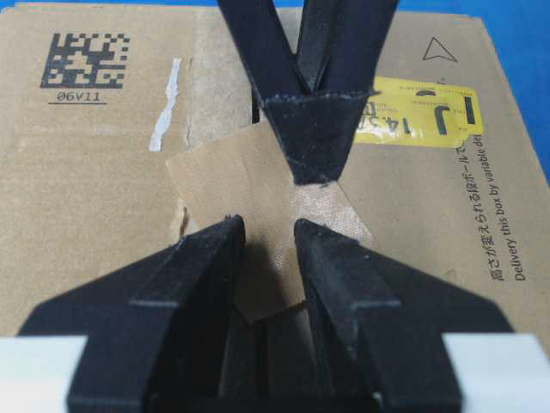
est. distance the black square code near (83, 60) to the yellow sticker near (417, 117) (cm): 13
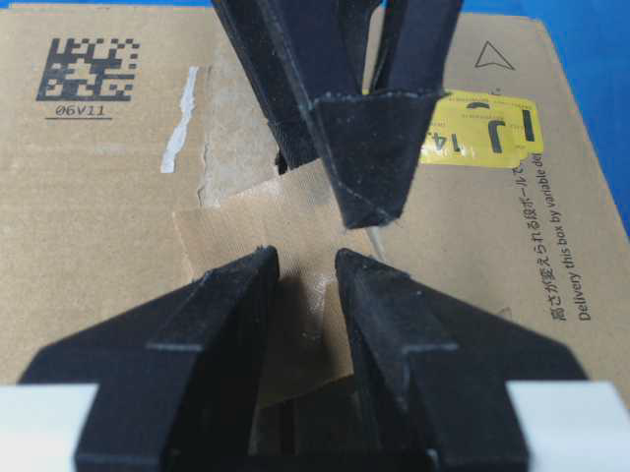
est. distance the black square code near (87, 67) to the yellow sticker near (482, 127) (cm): 13
